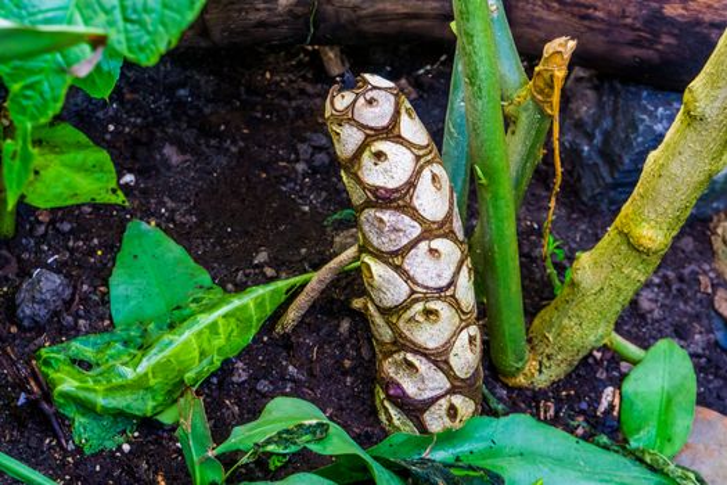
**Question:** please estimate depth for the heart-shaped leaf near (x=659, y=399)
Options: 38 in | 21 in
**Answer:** 38 in

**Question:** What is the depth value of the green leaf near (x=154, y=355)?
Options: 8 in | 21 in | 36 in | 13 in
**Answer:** 36 in

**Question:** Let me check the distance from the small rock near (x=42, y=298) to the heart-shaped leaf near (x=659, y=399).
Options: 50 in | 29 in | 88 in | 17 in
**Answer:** 17 in

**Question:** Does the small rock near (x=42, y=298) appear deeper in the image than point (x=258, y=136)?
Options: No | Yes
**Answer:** No

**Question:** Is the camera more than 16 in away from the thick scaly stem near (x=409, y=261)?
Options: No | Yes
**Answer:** Yes

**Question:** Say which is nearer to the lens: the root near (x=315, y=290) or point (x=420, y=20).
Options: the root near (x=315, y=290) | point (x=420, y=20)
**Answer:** the root near (x=315, y=290)

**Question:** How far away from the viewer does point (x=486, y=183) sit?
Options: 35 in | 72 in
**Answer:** 35 in

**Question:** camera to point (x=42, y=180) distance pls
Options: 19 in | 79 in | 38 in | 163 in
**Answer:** 38 in

